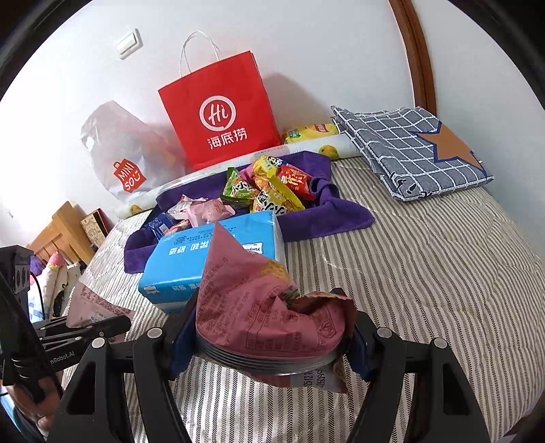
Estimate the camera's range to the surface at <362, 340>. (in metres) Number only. 0.072
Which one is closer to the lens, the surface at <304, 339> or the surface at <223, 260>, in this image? surface at <304, 339>
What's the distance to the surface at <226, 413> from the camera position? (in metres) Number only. 0.126
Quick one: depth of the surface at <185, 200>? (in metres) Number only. 0.410
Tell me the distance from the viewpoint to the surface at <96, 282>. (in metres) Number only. 0.323
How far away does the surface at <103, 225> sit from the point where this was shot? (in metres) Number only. 0.721
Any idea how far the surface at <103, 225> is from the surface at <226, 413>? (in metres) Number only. 0.942
